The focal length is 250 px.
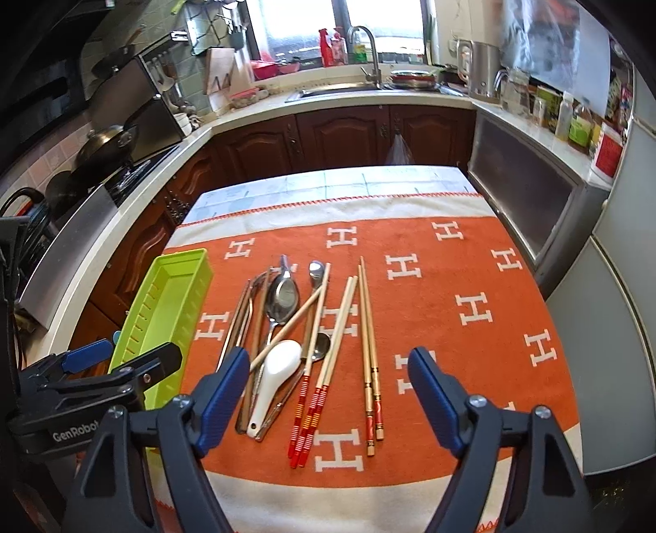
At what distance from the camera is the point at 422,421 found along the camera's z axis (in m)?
0.211

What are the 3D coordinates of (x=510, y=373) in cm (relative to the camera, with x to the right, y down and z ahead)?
(20.8, 10.4, 21.9)

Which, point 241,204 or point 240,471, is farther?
point 241,204

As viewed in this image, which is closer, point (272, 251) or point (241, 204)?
point (272, 251)

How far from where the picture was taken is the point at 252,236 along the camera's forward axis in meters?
0.425

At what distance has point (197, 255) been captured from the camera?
359mm

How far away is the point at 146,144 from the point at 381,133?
0.988m

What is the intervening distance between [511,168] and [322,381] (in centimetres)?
86.8

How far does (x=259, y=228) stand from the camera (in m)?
0.434

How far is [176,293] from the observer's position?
0.364m

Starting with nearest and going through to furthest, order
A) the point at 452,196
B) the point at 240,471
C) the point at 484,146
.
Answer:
the point at 240,471 < the point at 452,196 < the point at 484,146

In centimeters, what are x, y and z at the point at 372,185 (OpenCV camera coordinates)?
(9.1, -20.0, 48.5)

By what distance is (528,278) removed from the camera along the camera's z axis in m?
0.292

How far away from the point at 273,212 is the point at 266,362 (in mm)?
301

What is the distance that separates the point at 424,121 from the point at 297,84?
2.562ft

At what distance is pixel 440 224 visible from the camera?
0.383m

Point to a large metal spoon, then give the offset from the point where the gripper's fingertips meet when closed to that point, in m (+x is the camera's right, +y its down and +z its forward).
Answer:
[282,297], offset (-0.058, -0.018, 0.178)

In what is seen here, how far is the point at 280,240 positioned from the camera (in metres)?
0.404

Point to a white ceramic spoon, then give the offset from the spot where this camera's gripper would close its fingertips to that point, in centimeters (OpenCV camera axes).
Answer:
(273, 373), offset (-6.0, 5.9, 11.8)
